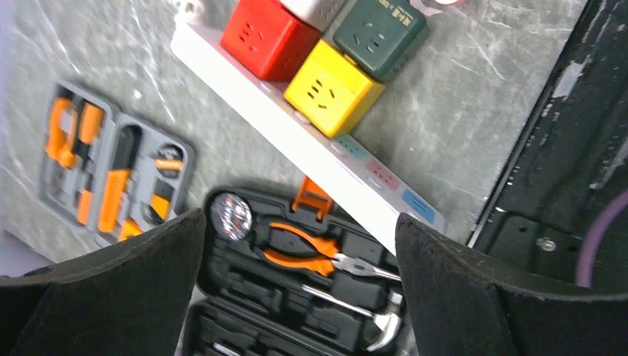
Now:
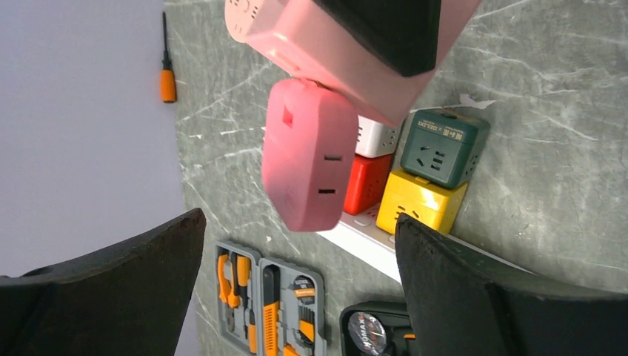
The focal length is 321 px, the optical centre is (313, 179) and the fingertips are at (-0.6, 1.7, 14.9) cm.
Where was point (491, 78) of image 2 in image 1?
out of view
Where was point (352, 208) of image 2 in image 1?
[263, 69]
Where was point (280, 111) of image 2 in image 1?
out of view
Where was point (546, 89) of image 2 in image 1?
[488, 16]
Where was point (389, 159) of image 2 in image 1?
[316, 36]
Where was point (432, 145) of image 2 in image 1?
[375, 23]
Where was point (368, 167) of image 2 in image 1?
[295, 29]
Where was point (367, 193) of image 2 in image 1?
[282, 62]
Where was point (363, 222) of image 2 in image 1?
[270, 89]
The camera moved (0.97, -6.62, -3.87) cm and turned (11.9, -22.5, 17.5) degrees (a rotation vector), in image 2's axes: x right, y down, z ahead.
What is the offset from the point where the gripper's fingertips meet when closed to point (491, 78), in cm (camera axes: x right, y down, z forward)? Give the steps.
Match in image 1: out of view, so can't triangulate
Depth ≈ 29.6 cm
Right of the camera ≈ 16.6 cm
Down from the camera ≈ -9.5 cm
From the fingertips = (right, down, depth) - fingertips = (16.6, -9.5, 29.6) - (-0.6, 1.7, 14.9) = (17.2, -11.2, 14.7) cm
Between the fingers? no
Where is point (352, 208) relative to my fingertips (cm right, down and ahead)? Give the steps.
Match in image 1: (263, 69)
Lens distortion: small
Without the rotation = (263, 69) rotated by (-11.9, 22.5, -17.5) degrees = (369, 139)
Parallax in y = 139 - 208 = -69 px
Pixels from centre = 139 - 179 = -40 px
Depth = (focal length × move down - pixels from centre × move ahead) / parallax = (321 × (-6.62) - (-40) × (-3.87)) / (-69) = (-2125.02 - 154.8) / (-69) = -2279.82 / (-69) = 33.0 cm
Right of the camera = (x - centre x) × depth / focal length = (352 - 313) × 33.0 / 321 = 4.0 cm
Down from the camera = (y - centre y) × depth / focal length = (208 - 179) × 33.0 / 321 = 3.0 cm
From the fingertips = (right, down, depth) - fingertips = (4.0, 3.0, 33.0) - (-0.6, 1.7, 14.9) = (4.6, 1.3, 18.1) cm
Between the fingers? no
